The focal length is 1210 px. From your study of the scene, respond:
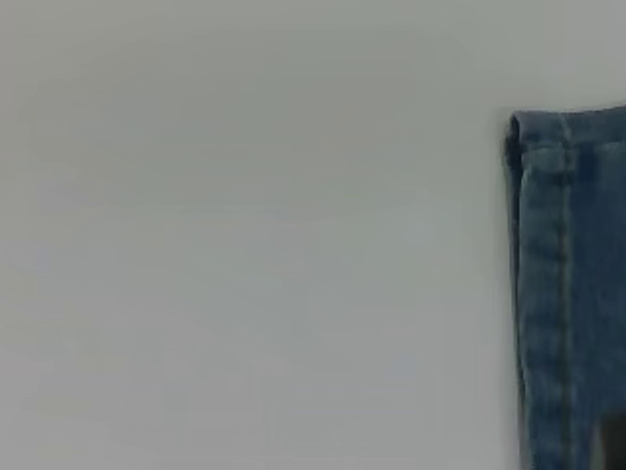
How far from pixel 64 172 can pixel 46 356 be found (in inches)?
2.57

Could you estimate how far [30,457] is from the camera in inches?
15.16

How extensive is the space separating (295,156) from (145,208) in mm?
54

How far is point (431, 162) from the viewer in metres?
0.429

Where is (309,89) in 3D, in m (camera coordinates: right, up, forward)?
(-0.001, 0.053, 0.439)

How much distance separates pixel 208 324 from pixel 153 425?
3.7 centimetres

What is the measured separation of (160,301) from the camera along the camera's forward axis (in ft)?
1.334

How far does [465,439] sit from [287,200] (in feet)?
0.337

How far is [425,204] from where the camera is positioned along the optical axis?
0.422 meters

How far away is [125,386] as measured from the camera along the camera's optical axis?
0.395 meters

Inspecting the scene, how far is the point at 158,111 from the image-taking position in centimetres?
43.4

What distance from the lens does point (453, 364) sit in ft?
1.312

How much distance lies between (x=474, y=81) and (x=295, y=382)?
13.1 centimetres

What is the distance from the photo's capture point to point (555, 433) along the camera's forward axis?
0.388m

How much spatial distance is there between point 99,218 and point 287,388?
87mm

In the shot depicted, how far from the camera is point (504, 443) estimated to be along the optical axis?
0.390 meters

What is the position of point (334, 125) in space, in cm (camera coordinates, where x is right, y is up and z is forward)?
(0.8, 3.9, 43.4)

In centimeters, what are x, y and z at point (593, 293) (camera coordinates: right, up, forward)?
(9.6, -2.0, 40.7)
